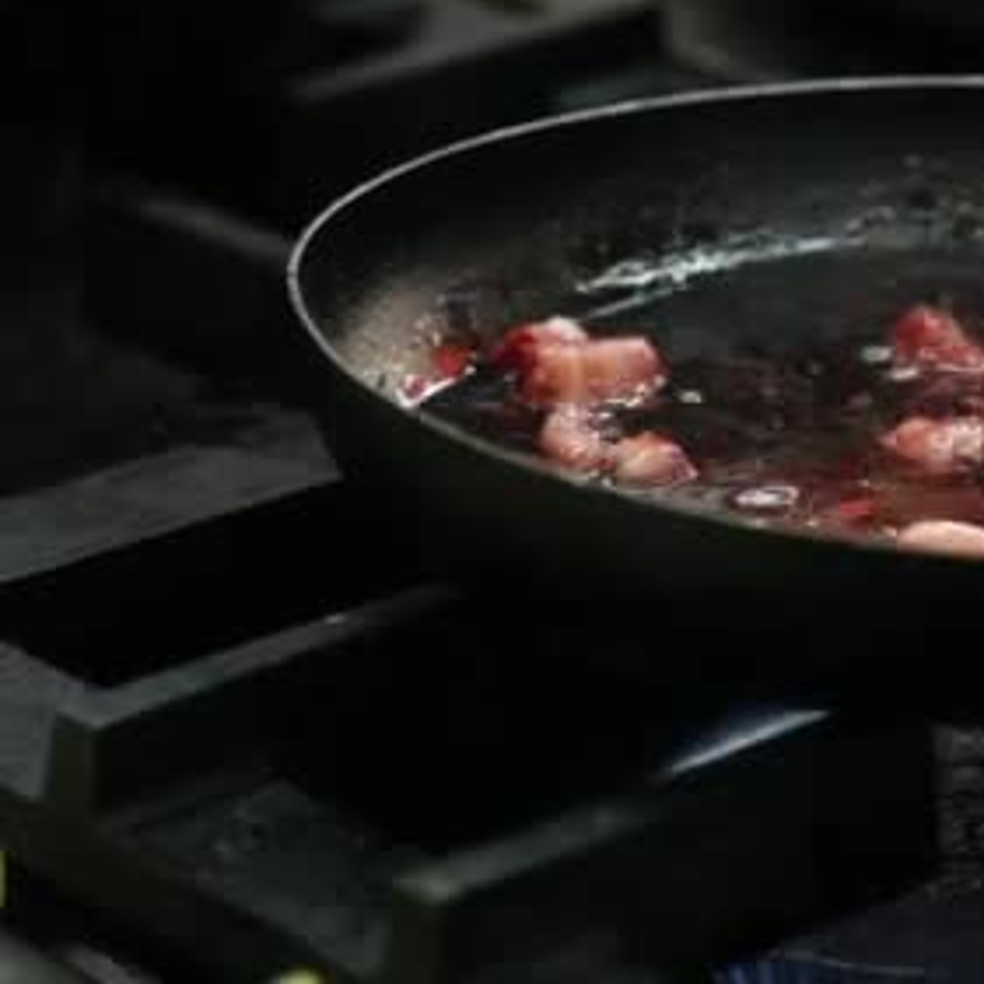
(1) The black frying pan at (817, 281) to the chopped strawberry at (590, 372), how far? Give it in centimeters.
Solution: 7.6 centimeters
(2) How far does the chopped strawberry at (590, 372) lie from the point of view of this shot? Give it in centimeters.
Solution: 96.8 centimeters
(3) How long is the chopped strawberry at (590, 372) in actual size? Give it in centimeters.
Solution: 2.7 centimeters
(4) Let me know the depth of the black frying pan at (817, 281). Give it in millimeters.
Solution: 1030 millimeters
